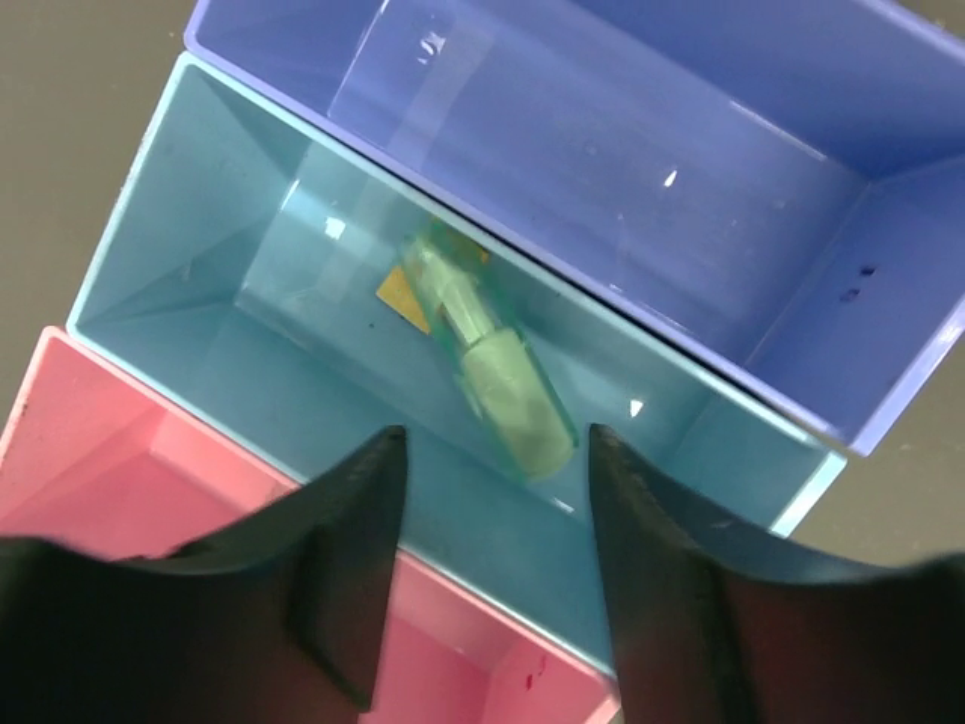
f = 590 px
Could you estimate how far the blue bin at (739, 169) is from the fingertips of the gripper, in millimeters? 112 mm.
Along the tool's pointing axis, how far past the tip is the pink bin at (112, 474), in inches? 0.8 in.
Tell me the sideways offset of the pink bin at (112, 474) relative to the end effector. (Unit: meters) Left 0.134 m.
